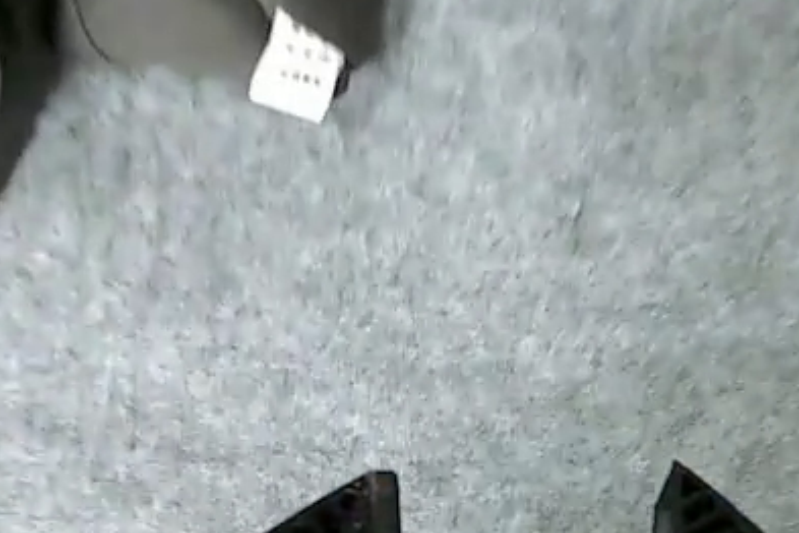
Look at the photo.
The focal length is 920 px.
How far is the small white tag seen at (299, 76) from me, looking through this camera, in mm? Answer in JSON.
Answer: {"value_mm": 151}
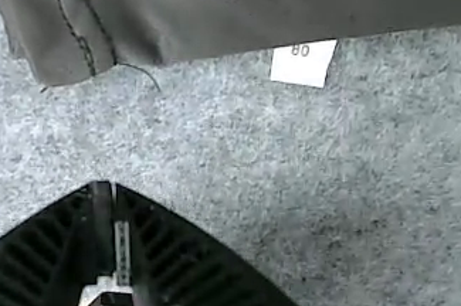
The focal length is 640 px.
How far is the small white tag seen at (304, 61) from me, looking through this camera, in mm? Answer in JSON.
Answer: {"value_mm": 180}
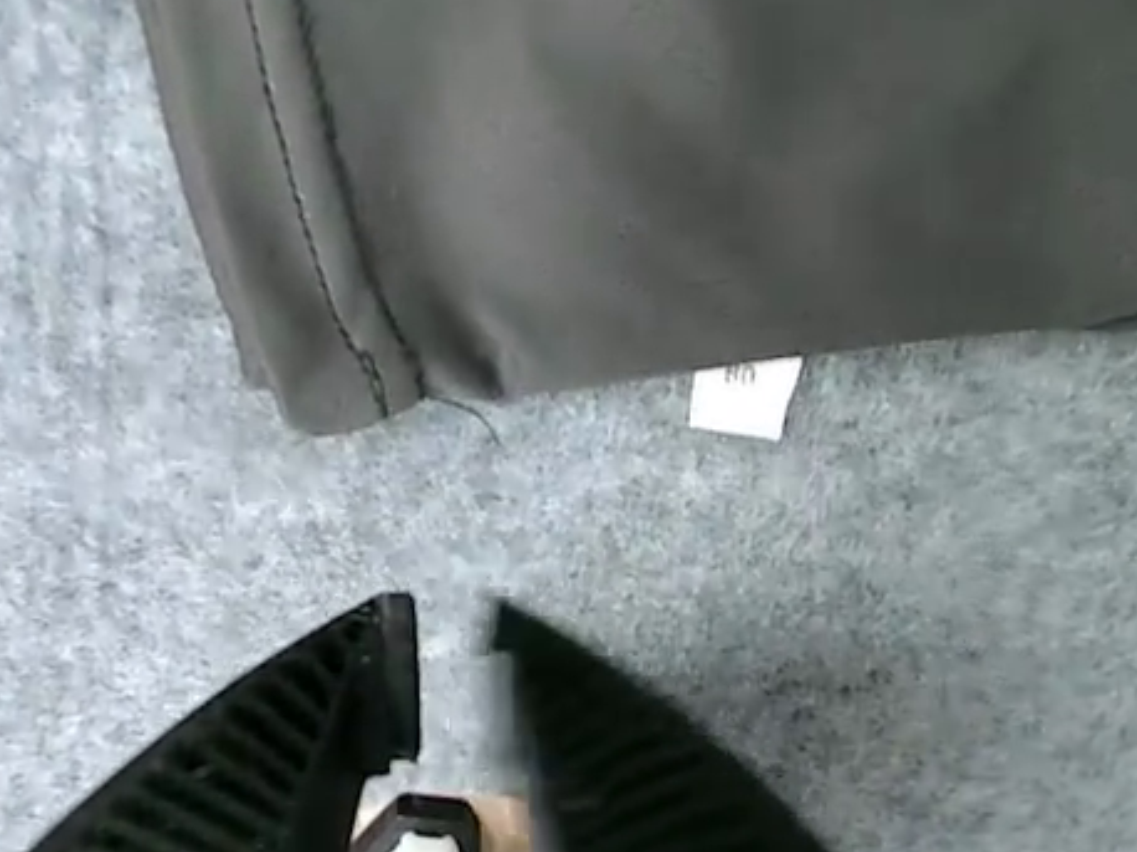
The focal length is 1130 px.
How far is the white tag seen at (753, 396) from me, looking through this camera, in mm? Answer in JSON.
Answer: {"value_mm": 183}
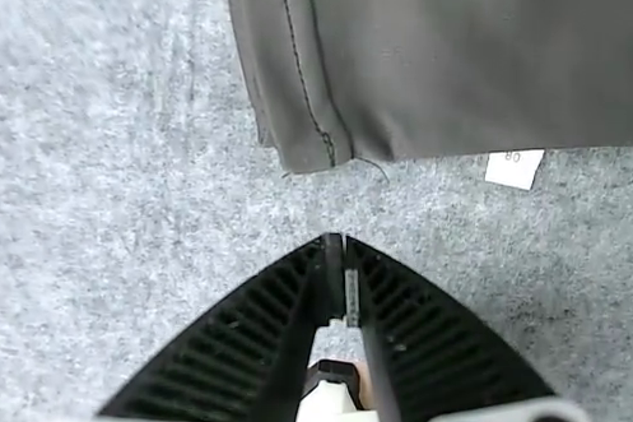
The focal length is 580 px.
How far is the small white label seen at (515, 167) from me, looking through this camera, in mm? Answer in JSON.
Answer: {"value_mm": 185}
